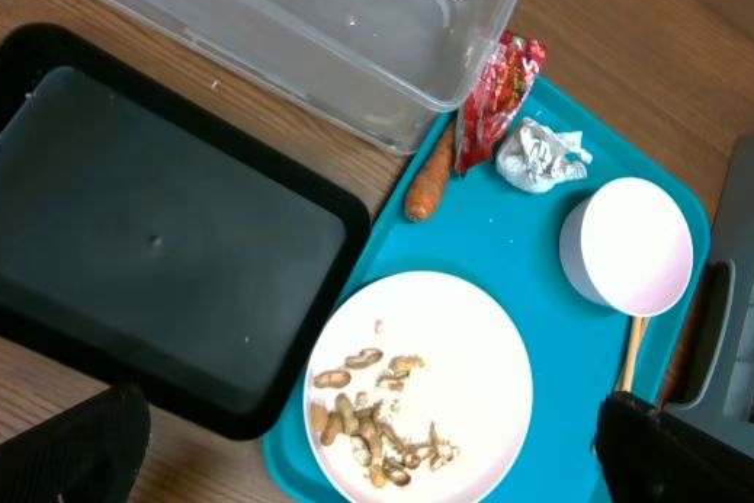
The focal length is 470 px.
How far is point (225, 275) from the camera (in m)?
0.351
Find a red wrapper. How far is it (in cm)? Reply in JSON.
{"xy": [487, 112], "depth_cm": 40.3}
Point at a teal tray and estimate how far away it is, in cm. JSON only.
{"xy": [484, 242], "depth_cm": 41.4}
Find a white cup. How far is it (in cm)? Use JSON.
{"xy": [626, 243], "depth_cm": 43.8}
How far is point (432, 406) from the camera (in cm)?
37.2
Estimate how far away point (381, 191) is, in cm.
39.7
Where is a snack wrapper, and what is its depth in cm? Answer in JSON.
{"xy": [536, 166], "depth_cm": 38.7}
